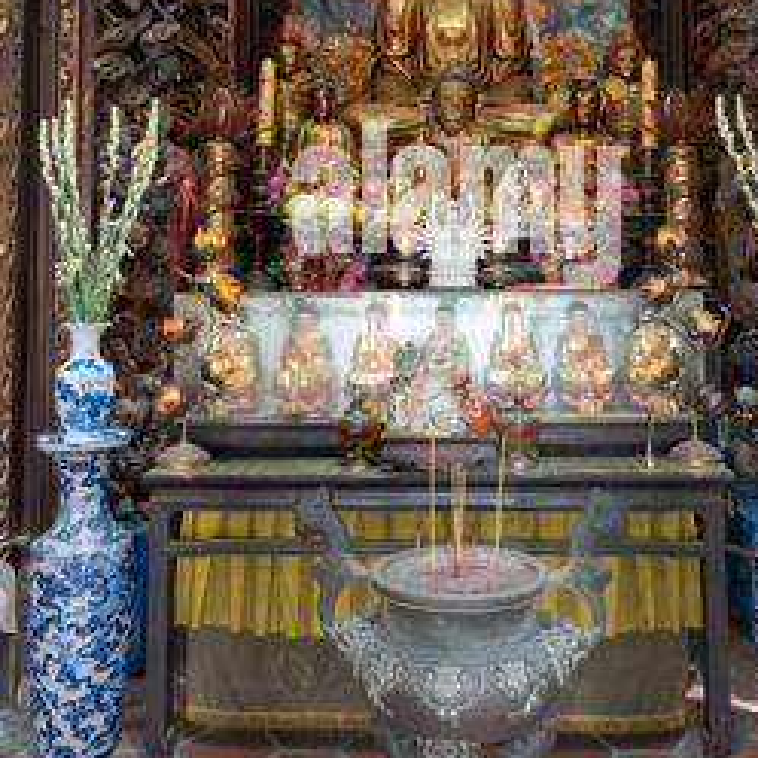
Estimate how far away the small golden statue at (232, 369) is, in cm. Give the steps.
Edges: (218, 309), (223, 416)
Physical size ≈ 35.7 cm
Size in the image = √((223 − 218)² + (416 − 309)²) = 107 px
Focal length ≈ 1030 px
Depth = focal length × physical size ÷ size in the image = 1030 × 35.7 ÷ 107 = 343.7 cm
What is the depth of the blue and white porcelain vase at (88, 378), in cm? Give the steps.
Edges: (84, 322), (84, 434)
Physical size ≈ 32.4 cm
Size in the image = 434 − 322 = 112 px
Depth = focal length × physical size ÷ size in the image = 1030 × 32.4 ÷ 112 = 298.0 cm
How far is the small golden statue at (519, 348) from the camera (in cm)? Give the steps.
Edges: (518, 301), (510, 409)
Physical size ≈ 35.8 cm
Size in the image = √((518 − 510)² + (409 − 301)²) = 108 px
Depth = focal length × physical size ÷ size in the image = 1030 × 35.8 ÷ 108 = 341.4 cm
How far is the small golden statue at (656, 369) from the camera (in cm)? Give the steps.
Edges: (653, 309), (653, 418)
Physical size ≈ 36.6 cm
Size in the image = 418 − 309 = 109 px
Depth = focal length × physical size ÷ size in the image = 1030 × 36.6 ÷ 109 = 345.9 cm
